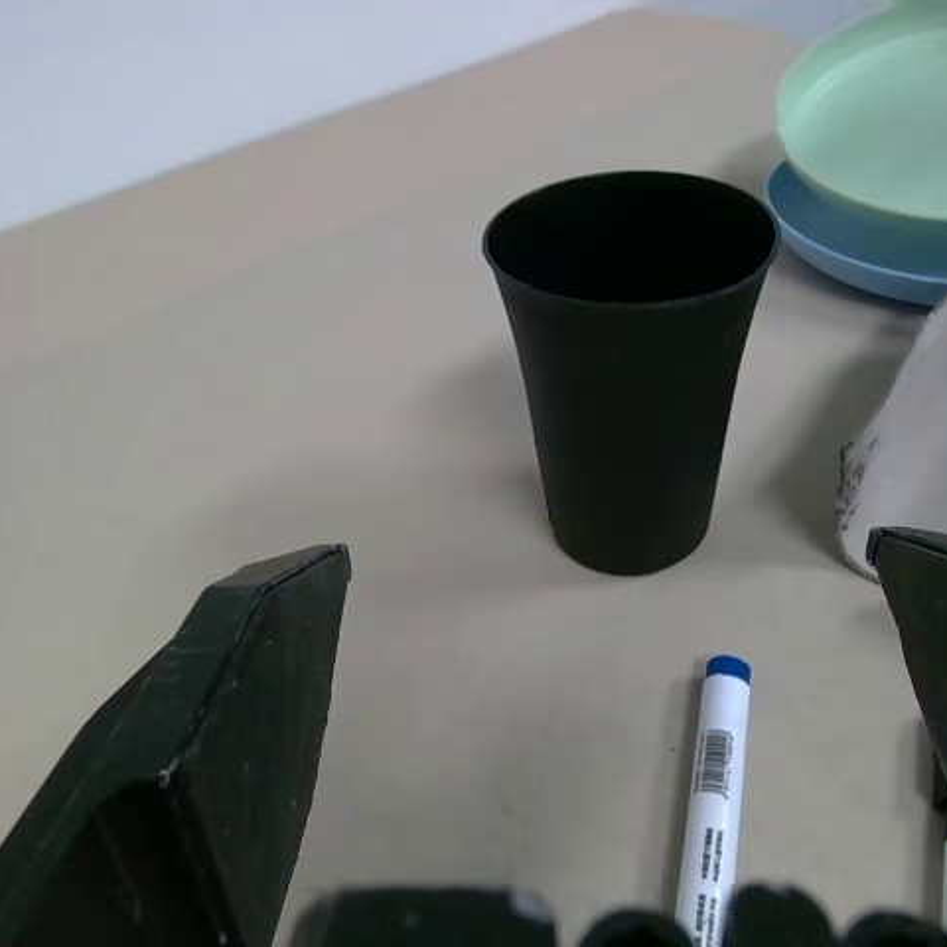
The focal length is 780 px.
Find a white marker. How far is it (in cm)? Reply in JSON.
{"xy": [711, 849], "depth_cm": 16.4}
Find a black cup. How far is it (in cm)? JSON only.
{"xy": [626, 364], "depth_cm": 18.5}
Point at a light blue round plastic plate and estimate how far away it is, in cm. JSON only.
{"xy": [908, 261], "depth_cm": 35.9}
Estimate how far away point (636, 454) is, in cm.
20.5
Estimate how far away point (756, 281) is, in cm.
18.6
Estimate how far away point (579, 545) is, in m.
0.24
